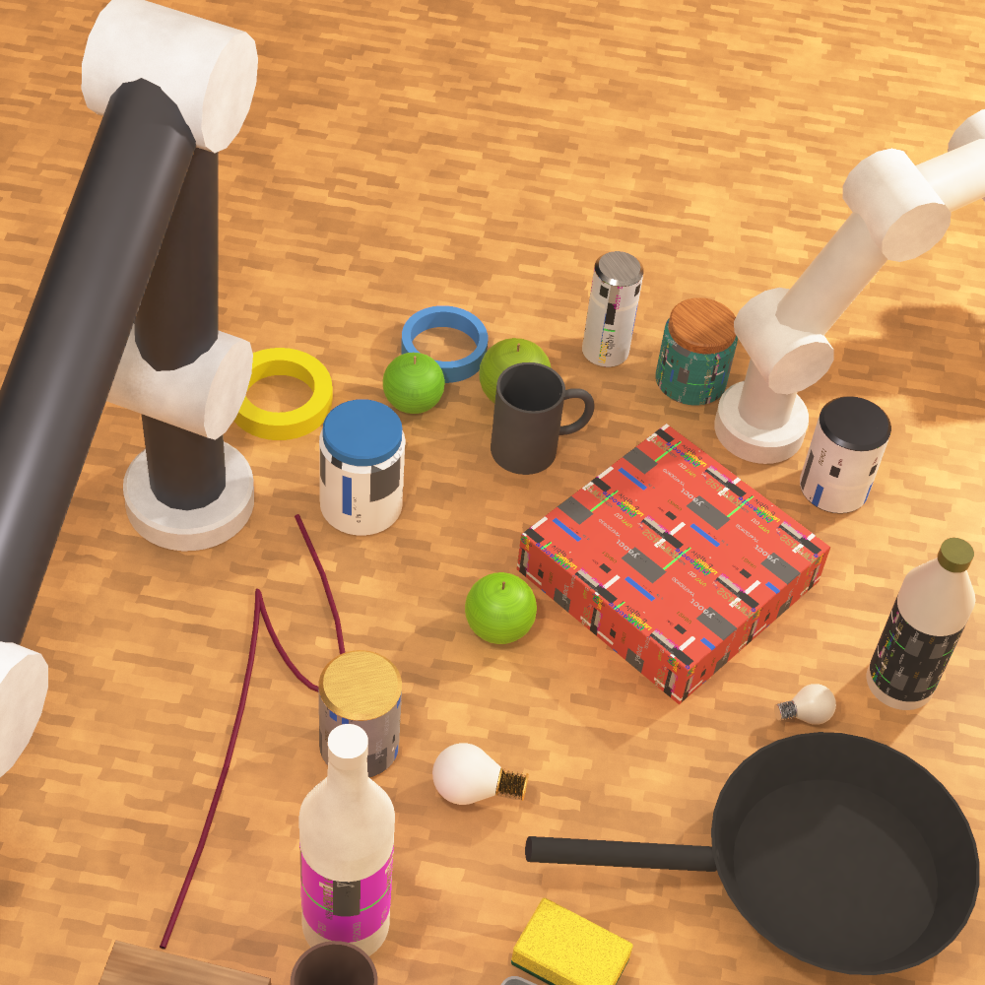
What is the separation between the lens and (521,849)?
1.640m

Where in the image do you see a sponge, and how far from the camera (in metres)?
[569, 949], 1.549 metres

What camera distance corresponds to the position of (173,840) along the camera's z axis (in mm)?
1622

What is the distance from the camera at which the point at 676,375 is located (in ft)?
6.445

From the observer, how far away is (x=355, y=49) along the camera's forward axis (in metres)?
2.352

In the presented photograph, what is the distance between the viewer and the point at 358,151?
7.306 feet

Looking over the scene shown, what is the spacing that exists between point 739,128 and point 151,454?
3.086ft

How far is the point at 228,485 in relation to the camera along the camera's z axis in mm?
1838

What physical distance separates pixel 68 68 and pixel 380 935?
125.2 cm

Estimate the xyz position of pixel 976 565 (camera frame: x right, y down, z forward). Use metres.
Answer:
(0.502, 0.076, 1.882)

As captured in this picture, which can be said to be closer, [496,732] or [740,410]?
[496,732]

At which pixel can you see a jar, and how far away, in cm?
(696, 352), 193.0 cm

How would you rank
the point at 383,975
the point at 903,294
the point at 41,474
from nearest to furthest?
1. the point at 41,474
2. the point at 383,975
3. the point at 903,294

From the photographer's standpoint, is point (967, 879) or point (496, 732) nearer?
point (967, 879)

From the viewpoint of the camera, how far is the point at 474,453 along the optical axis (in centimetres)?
193.2

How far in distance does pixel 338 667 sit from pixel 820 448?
0.568 metres

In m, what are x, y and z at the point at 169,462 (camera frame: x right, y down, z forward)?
(-0.312, -0.029, 1.758)

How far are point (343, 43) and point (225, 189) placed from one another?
31.8 centimetres

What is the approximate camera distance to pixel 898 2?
2498mm
